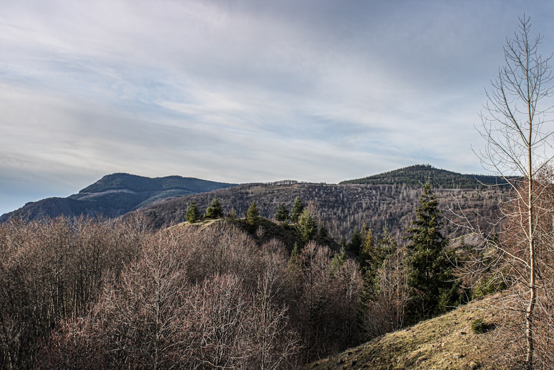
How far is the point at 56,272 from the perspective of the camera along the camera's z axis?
2591 centimetres

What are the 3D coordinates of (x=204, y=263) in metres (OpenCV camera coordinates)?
(-9.84, 10.64, 39.19)

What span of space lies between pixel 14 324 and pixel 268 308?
1806 centimetres

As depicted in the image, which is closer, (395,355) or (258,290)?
(395,355)

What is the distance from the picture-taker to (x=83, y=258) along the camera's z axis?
30906mm

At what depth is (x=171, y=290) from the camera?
19.9 metres

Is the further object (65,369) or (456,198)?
(65,369)

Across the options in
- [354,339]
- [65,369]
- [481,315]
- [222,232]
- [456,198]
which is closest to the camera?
[456,198]

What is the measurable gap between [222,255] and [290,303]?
11.5 metres

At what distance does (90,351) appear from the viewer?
1395 cm

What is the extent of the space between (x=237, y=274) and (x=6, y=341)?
20721 millimetres

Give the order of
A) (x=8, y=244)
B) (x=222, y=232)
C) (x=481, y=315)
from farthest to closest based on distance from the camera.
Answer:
(x=222, y=232)
(x=8, y=244)
(x=481, y=315)

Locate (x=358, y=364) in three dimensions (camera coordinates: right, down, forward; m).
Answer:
(4.50, 9.89, 15.85)

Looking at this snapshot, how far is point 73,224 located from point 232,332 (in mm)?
26490

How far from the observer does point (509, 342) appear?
767 centimetres

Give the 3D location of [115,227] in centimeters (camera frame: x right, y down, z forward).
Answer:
(-2292, 598, 4084)

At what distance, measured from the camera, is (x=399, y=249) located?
27.7 metres

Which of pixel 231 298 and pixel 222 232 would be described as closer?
pixel 231 298

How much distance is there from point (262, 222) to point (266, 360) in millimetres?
51950

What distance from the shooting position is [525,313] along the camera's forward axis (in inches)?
280

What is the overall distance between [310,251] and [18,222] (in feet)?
138

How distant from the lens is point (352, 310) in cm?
3659

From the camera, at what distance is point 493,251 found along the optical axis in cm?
809
